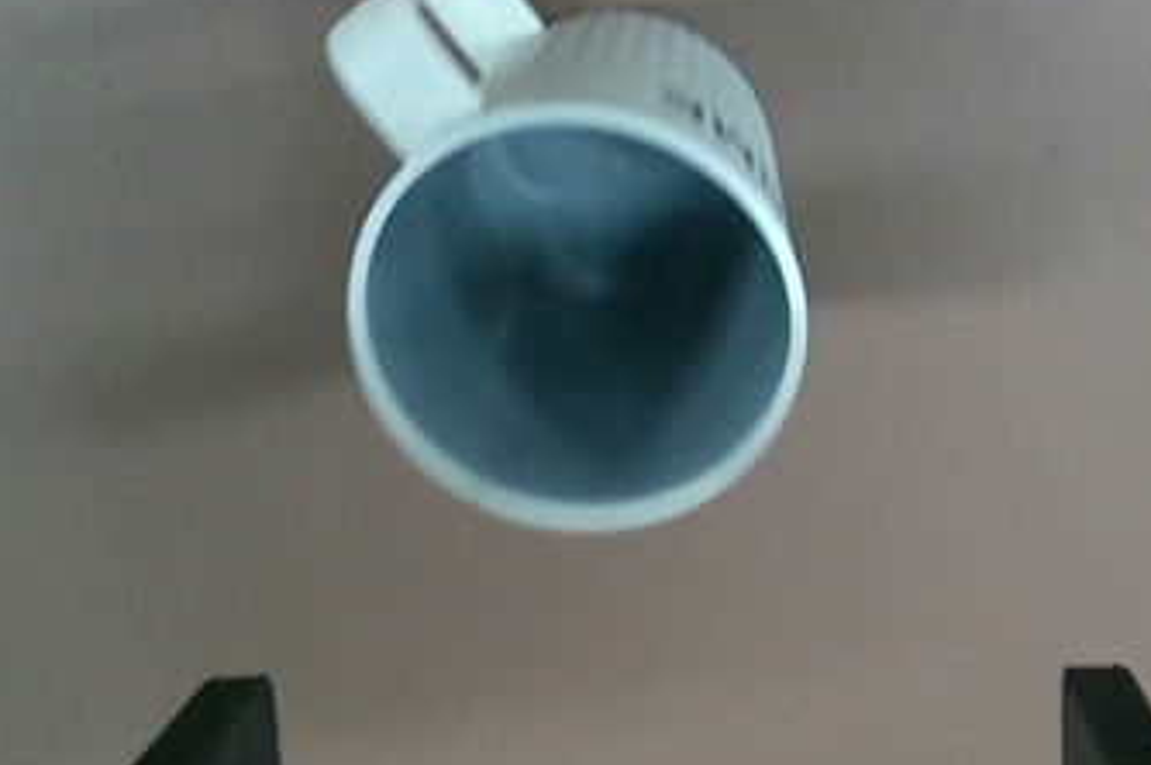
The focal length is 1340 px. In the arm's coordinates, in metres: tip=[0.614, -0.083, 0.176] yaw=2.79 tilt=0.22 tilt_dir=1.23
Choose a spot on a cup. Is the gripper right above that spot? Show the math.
Cup: at (573, 270)
Spot straight below the gripper: (707, 226)
Offset right in the picture ≈ -0.032 m
Offset up in the picture ≈ -0.012 m
Picture right, in the arm's axes = (cos(yaw), sin(yaw)) = (cos(2.79), sin(2.79)) = (-0.939, 0.344)
Picture up, in the arm's axes = (-sin(yaw), cos(yaw)) = (-0.344, -0.939)
Move = offset right * picture right + offset up * picture up = -0.032 * (-0.939, 0.344) + (-0.012) * (-0.344, -0.939) = (0.034, 0.000) m
New position = tip + move = (0.614, -0.083) + (0.034, 0.000) = (0.648, -0.083) m
Length of the move = sqrt(0.034^2 + 0.000^2) = 0.034 m
Lined up (within 0.02 m)? 0.034 >= 0.02, so no
